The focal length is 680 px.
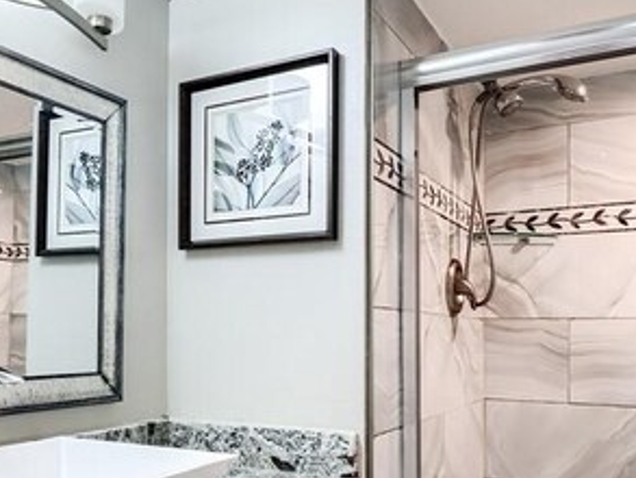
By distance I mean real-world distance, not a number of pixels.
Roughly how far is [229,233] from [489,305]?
1.41 meters

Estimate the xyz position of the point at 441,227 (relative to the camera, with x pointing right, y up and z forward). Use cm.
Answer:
(40, 3, 240)

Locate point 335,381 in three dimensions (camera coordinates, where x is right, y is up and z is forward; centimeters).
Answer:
(4, -36, 168)

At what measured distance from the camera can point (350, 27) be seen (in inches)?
70.8

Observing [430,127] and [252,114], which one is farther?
[430,127]

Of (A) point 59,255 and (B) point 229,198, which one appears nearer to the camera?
(A) point 59,255

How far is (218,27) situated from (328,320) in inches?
34.5

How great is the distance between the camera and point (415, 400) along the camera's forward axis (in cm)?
190

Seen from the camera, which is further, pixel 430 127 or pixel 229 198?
pixel 430 127

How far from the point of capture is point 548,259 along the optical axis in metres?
2.79

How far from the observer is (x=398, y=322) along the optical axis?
1.87 metres

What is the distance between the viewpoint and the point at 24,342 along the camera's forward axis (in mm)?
1449

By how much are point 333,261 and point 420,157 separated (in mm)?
566

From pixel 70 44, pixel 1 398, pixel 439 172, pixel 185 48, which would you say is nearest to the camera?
pixel 1 398

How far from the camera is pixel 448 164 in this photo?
2511mm

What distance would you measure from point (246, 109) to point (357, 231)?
461 mm

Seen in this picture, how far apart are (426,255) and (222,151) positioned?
728 millimetres

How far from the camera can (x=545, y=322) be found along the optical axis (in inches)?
109

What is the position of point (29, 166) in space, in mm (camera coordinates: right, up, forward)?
(-665, 166, 1522)

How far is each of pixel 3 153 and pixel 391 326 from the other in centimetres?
105

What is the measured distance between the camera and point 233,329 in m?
1.82

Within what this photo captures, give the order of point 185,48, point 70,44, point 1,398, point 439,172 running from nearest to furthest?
point 1,398
point 70,44
point 185,48
point 439,172

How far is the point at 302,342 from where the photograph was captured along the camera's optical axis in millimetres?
1729
